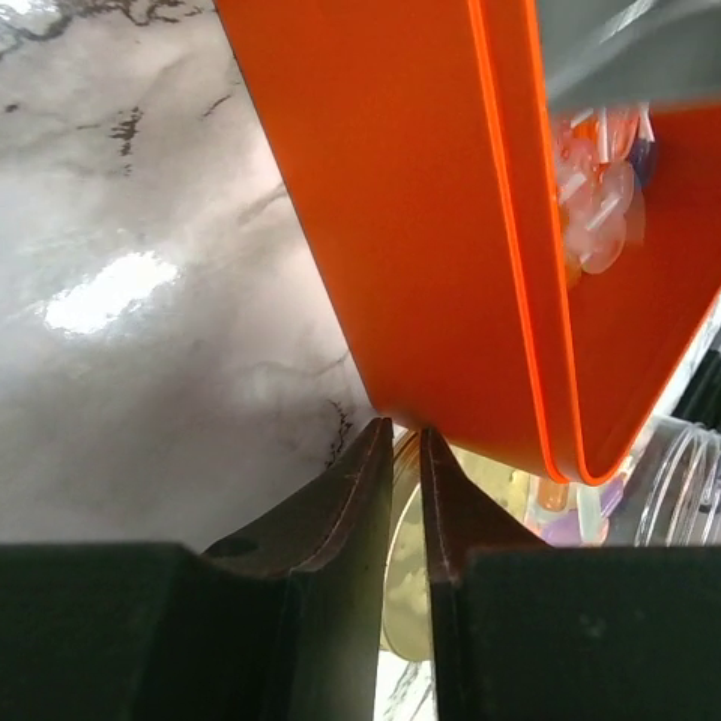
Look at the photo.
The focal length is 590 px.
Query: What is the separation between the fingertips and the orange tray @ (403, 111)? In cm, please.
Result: Roughly 8.5 cm.
